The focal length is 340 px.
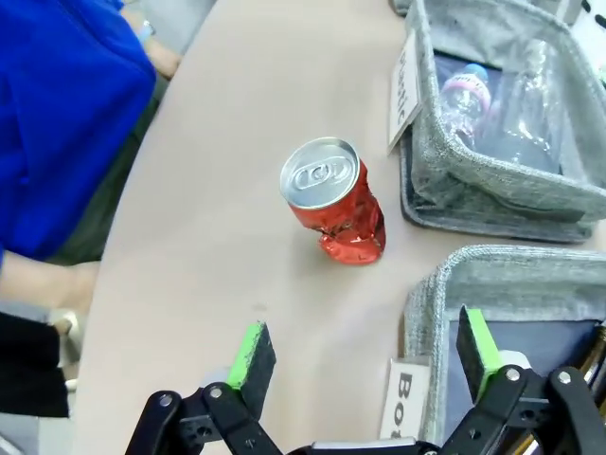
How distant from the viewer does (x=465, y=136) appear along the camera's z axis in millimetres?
260

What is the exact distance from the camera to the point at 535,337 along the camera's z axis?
0.244m

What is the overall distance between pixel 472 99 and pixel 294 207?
0.217m

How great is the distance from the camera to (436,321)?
187 millimetres

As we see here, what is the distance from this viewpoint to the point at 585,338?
0.233 meters

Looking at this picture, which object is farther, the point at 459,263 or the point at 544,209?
the point at 544,209

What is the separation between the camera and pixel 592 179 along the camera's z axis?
0.270 meters

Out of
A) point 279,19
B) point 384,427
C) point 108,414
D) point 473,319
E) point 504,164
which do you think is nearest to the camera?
point 473,319

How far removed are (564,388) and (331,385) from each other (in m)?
0.212

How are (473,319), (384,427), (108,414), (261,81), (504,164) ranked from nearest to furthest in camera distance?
(473,319) → (504,164) → (384,427) → (108,414) → (261,81)

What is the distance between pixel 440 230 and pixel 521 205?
80 millimetres

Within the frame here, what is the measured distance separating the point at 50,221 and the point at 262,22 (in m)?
0.416

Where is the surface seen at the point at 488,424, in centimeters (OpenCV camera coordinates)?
(4.6, 4.7, 6.7)

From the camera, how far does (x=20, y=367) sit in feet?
2.575

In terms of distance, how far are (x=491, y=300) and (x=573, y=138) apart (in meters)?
0.239

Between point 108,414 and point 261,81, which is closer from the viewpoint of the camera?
point 108,414

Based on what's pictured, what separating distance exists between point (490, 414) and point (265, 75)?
43.3 centimetres

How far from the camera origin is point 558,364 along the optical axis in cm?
23.1

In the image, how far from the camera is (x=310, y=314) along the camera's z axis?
0.942 feet

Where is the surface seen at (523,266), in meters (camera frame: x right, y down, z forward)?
(0.153, 0.023, 0.204)

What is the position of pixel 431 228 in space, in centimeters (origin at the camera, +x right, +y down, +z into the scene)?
(11.8, -0.4, 30.4)

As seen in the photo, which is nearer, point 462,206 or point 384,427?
point 384,427

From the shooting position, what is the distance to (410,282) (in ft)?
0.943
